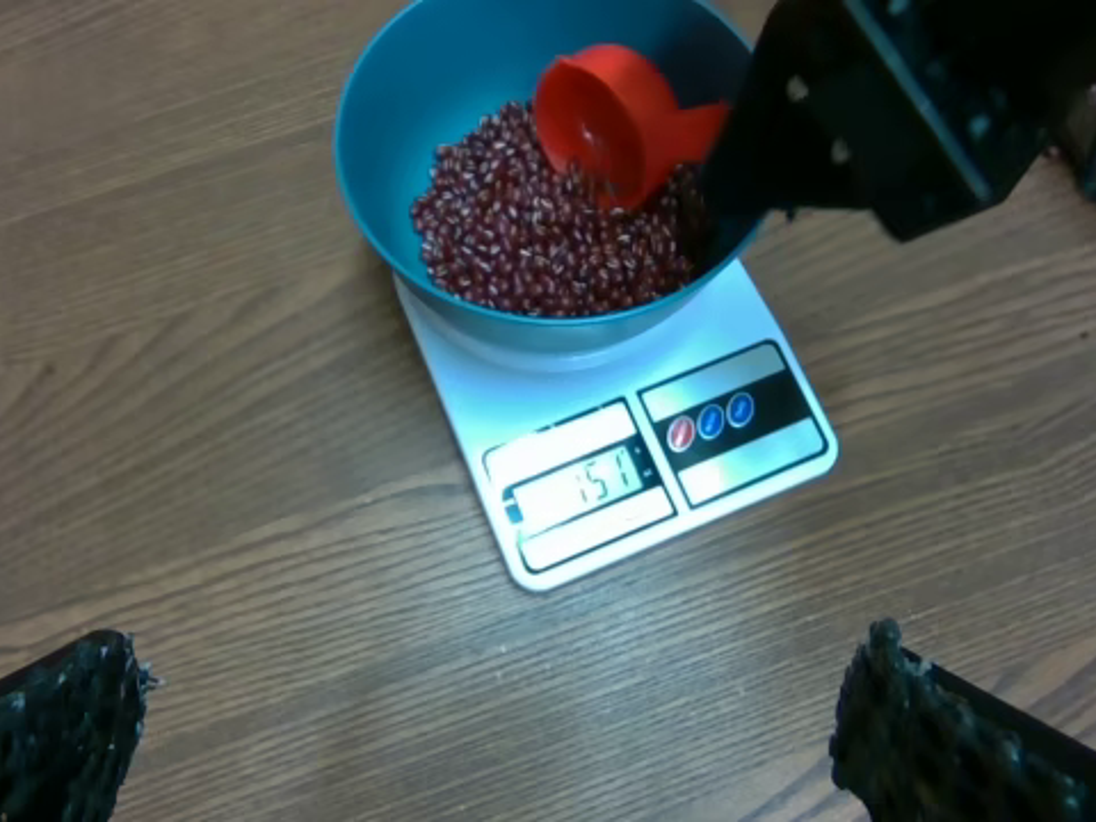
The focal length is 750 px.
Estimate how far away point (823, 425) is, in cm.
32.2
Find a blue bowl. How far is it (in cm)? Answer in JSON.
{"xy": [375, 138], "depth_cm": 30.1}
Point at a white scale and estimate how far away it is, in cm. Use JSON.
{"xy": [649, 466], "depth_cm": 31.7}
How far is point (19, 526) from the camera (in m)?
0.33
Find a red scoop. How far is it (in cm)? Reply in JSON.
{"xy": [603, 124], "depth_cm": 28.9}
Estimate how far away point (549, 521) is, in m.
0.31
